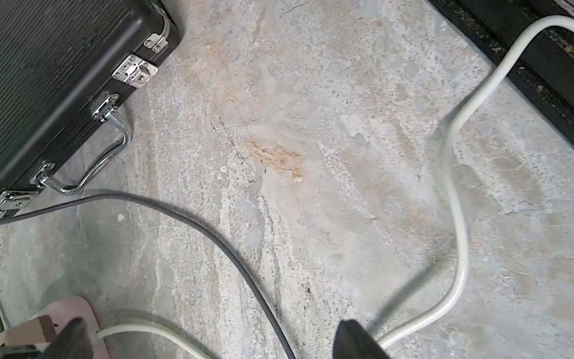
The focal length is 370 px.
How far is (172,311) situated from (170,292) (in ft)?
0.049

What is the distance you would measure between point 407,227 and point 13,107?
0.368 meters

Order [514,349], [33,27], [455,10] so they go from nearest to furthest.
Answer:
[514,349] < [455,10] < [33,27]

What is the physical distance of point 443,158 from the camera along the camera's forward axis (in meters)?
0.280

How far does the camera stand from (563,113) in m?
0.278

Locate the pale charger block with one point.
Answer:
(69, 317)

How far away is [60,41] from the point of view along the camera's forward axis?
30.5cm

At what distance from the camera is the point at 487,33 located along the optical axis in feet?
0.949

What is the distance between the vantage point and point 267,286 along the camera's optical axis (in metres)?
0.315

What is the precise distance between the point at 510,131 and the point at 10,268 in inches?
19.89

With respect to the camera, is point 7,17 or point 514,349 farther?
point 7,17

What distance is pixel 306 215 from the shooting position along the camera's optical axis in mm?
307

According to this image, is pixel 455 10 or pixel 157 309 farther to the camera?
pixel 157 309

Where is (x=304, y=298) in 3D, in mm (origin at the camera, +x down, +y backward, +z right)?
(84, -306, 10)

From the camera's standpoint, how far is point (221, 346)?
324mm

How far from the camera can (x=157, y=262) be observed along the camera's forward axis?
344mm

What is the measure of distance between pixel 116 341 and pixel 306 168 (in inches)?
9.61

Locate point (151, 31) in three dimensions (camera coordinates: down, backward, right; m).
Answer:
(-0.119, -0.291, -0.115)
